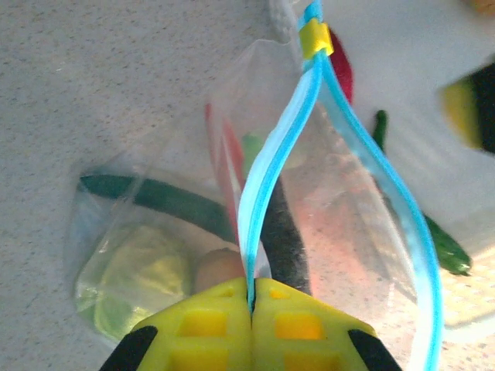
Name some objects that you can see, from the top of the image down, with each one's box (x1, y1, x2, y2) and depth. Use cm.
- clear plastic container: [268, 0, 495, 342]; 30.1 cm
- red vegetable: [329, 28, 353, 104]; 27.4 cm
- green cucumber: [372, 110, 472, 276]; 25.6 cm
- green cucumber: [78, 175, 236, 243]; 30.5 cm

